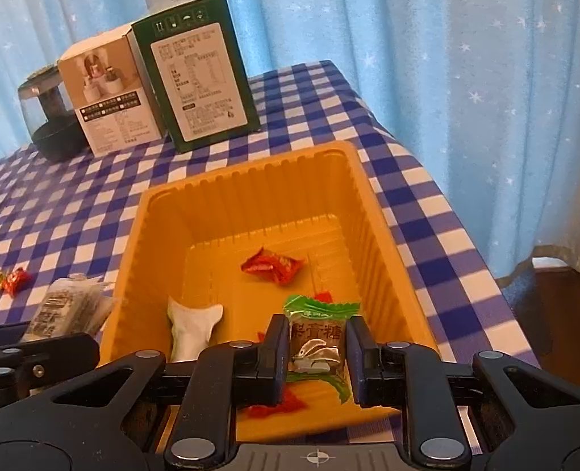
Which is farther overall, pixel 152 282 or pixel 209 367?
pixel 152 282

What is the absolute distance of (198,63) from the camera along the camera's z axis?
524mm

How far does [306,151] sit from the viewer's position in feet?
1.338

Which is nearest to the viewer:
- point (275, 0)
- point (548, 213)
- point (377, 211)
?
point (377, 211)

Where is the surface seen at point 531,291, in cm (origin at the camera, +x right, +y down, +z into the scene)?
(74.1, 17.8, 115.8)

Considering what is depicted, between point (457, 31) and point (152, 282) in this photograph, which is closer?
point (152, 282)

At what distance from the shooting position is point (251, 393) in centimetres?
9.2

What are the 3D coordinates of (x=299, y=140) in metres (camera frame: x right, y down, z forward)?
(0.011, -0.124, 0.551)

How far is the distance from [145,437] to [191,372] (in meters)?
0.020

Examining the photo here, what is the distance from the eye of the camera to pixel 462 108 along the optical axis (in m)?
0.841

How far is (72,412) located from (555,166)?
1148mm

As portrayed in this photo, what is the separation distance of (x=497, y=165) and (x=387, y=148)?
53.4 centimetres

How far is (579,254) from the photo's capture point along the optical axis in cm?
109.6

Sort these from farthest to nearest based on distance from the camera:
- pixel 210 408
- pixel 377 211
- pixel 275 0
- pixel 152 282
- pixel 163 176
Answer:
1. pixel 275 0
2. pixel 163 176
3. pixel 152 282
4. pixel 377 211
5. pixel 210 408

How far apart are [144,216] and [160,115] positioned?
340 mm

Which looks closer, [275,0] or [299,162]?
[299,162]

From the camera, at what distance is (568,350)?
0.993 meters

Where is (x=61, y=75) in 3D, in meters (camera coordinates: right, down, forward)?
(-0.413, -0.280, 0.645)

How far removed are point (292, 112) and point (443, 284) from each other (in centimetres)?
38.9

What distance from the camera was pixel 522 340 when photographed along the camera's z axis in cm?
27.3

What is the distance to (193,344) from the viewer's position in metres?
0.316

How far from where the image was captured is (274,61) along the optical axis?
82.6 centimetres

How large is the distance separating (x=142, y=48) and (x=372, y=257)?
16.27 inches
